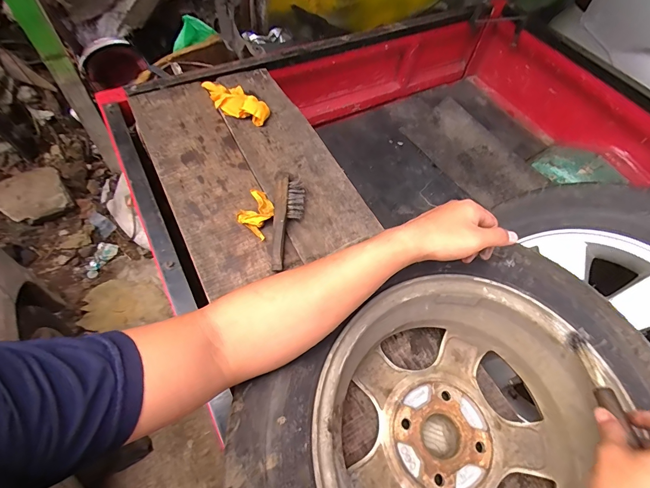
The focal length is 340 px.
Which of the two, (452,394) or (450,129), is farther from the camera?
(450,129)

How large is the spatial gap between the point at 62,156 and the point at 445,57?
1659 millimetres

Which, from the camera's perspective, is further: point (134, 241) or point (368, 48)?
point (134, 241)

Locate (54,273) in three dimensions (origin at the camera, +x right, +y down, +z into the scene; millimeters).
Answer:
(-1114, 121, 1391)

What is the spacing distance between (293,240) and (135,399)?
0.392 meters

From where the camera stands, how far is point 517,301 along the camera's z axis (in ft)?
1.429

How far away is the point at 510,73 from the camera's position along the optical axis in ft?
4.396

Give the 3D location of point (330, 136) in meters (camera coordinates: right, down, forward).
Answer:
(0.017, -0.373, 1.169)

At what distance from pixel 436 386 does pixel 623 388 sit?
0.207m

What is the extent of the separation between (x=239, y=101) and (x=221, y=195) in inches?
9.46

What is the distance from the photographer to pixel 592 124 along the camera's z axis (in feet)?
3.887

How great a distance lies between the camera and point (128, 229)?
4.548ft

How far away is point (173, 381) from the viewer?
0.866ft

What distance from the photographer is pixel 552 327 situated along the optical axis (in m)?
0.425

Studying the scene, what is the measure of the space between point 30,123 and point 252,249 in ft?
4.745

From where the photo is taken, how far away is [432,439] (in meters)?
0.472

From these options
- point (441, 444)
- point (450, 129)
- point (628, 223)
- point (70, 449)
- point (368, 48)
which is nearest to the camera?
point (70, 449)

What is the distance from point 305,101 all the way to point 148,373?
111.4 cm

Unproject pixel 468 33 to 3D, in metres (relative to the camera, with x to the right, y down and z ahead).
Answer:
(0.544, -0.795, 1.279)

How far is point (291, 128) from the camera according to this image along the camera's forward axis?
0.739 meters

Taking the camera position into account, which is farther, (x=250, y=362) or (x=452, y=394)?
(x=452, y=394)

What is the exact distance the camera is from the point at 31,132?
1.418 meters

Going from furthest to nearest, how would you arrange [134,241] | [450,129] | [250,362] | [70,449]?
[134,241]
[450,129]
[250,362]
[70,449]
